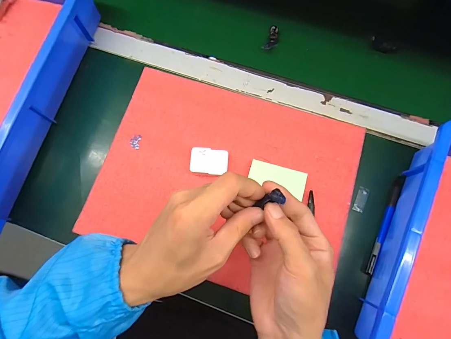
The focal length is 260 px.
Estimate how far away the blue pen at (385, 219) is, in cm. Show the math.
Edge pixels: (401, 175), (368, 274)
True span parallel to the image plane ≈ 13.9 cm
Apparent span = √((401 − 368)² + (274 − 175)²) = 104 px
Distance = focal length × true span / apparent span = 260 × 13.9 / 104 = 34.8 cm
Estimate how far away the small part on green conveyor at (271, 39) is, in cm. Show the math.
Edge pixels: (276, 26), (267, 50)
True span parallel to the image plane ≈ 4.2 cm
Apparent span = √((276 − 267)² + (50 − 26)²) = 26 px
Distance = focal length × true span / apparent span = 260 × 4.2 / 26 = 42.0 cm
